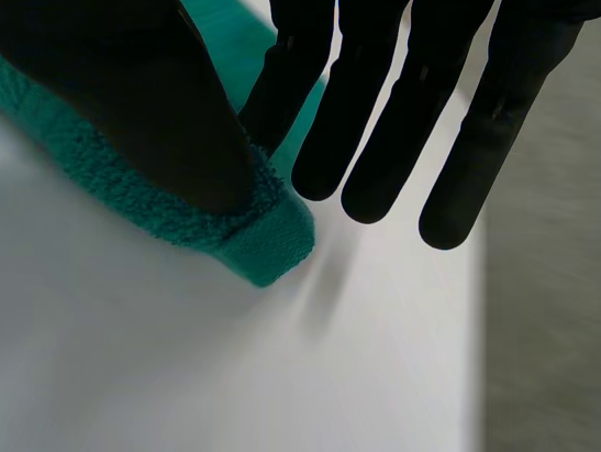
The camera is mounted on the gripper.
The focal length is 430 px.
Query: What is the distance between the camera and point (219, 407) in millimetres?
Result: The depth is 128mm.
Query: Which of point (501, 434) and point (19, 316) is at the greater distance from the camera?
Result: Point (501, 434) is the farther one.
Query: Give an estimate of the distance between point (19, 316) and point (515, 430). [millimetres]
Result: Around 1053mm, point to point.
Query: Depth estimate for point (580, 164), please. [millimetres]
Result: Roughly 574mm from the viewpoint.
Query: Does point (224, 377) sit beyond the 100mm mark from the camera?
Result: yes
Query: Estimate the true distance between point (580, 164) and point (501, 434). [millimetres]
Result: About 658mm, straight-line.
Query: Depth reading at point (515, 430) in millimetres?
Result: The camera is 909mm from point (515, 430).
